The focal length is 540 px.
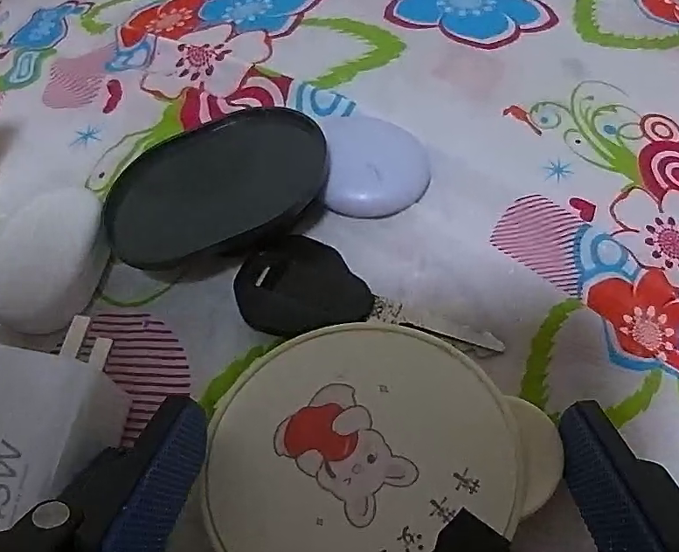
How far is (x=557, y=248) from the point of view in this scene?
0.476ft

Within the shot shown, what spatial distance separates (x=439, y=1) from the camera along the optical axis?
0.768 feet

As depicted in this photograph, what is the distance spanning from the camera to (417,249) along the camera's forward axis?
0.153m

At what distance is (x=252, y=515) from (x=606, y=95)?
186 mm

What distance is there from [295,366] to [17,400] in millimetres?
73

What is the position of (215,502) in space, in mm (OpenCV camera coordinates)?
(-28, 51, 111)

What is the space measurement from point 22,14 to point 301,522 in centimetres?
44.0

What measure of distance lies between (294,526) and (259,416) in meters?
0.027

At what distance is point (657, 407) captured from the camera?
0.110 m

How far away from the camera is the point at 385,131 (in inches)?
6.78

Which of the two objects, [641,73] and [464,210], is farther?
[641,73]

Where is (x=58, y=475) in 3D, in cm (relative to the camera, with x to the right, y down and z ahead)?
(-6.4, 4.5, 10.4)

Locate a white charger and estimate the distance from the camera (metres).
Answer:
(24, 435), 0.110 metres

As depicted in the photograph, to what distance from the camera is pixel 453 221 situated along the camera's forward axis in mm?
156

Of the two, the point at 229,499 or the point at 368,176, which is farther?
the point at 368,176

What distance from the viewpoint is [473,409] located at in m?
0.112

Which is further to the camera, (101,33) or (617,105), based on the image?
(101,33)

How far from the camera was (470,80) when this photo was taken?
7.65 inches
